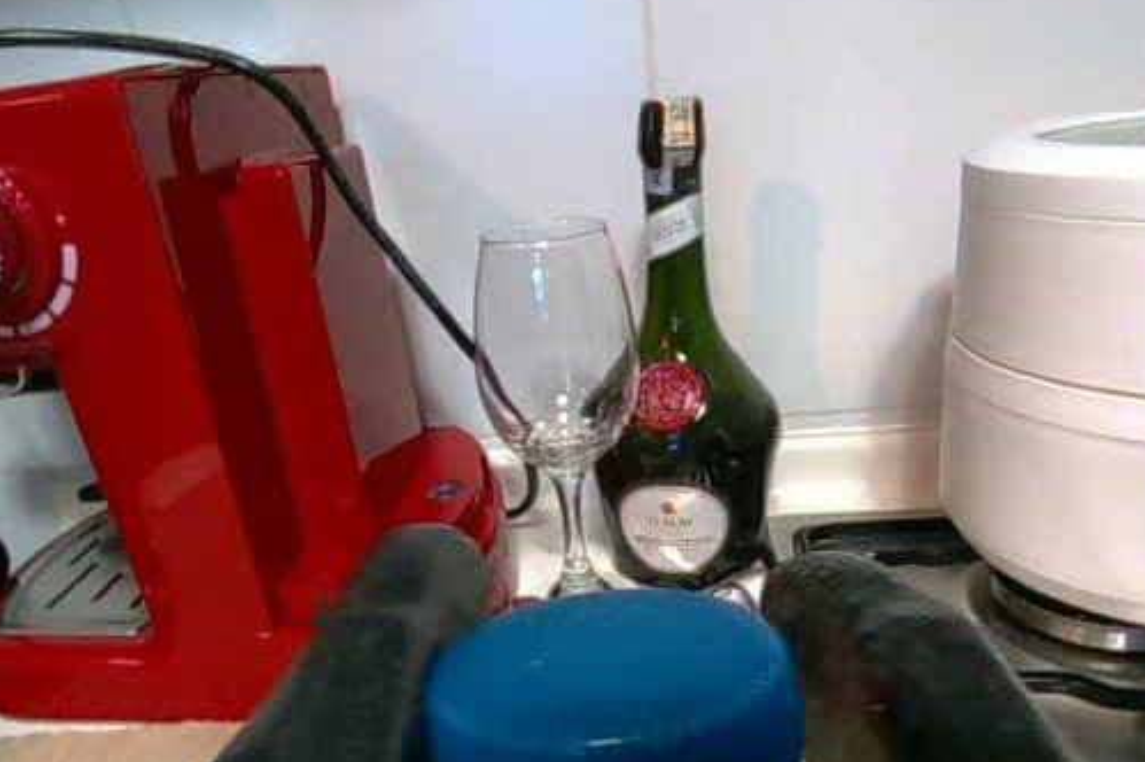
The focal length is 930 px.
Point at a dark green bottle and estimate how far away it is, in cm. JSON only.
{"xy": [680, 414], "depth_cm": 45.1}
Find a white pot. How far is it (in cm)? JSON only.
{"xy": [1118, 405], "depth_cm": 31.1}
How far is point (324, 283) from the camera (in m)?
0.408
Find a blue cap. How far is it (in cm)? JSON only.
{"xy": [613, 737], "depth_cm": 6.6}
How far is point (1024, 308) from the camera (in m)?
0.332
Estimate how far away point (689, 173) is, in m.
0.428
